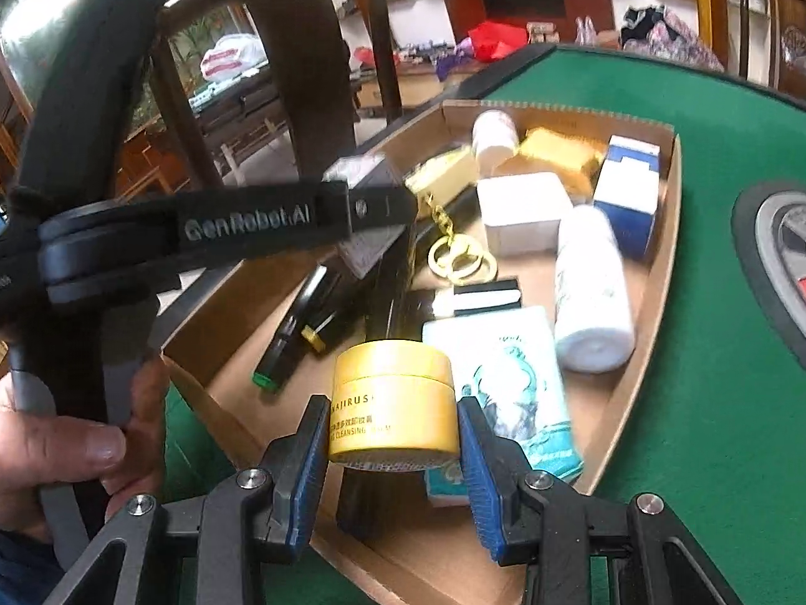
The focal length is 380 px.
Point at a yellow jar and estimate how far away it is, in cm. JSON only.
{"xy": [394, 417], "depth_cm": 9.7}
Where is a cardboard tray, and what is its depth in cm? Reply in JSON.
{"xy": [425, 567], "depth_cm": 11.8}
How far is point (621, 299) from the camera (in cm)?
13.0
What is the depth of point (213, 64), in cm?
139.9
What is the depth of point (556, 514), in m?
0.064
